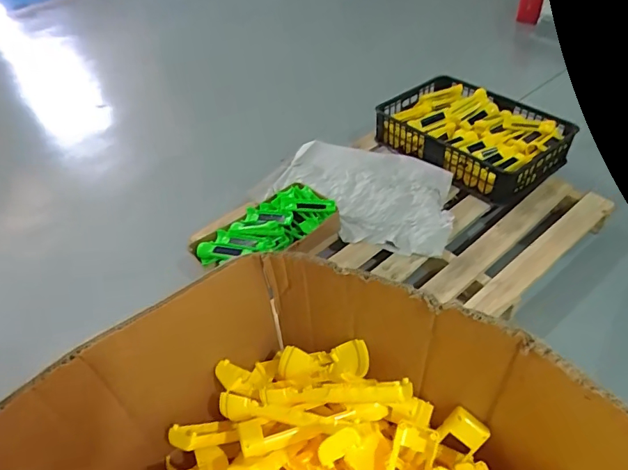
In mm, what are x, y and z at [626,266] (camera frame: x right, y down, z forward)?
(877, 89, 1309)

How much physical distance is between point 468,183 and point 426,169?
0.136m

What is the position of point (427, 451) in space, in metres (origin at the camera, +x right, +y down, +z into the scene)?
(0.118, 0.225, 0.484)

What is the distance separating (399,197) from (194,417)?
1034 millimetres

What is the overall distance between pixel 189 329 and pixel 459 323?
272 mm

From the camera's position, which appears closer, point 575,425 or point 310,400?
point 575,425

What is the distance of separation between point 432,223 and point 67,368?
1.124m

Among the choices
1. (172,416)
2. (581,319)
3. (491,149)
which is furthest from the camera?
(491,149)

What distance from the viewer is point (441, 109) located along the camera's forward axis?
1.610m

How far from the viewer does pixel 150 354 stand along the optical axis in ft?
1.564

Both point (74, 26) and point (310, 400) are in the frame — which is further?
point (74, 26)

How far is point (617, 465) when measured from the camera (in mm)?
374

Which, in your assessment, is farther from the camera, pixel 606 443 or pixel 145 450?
pixel 145 450

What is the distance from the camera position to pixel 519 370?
1.358 feet

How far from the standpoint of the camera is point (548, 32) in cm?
208.8

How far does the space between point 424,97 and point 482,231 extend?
1.736 ft

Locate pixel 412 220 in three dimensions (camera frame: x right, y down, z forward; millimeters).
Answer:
(293, -45, 1390)

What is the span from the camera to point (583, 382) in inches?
14.30

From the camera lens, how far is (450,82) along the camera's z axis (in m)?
1.681

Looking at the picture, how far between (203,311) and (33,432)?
0.182m

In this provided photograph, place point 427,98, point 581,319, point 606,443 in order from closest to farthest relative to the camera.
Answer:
point 606,443
point 581,319
point 427,98

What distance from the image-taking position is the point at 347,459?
492mm

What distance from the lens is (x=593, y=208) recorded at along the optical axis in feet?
4.577
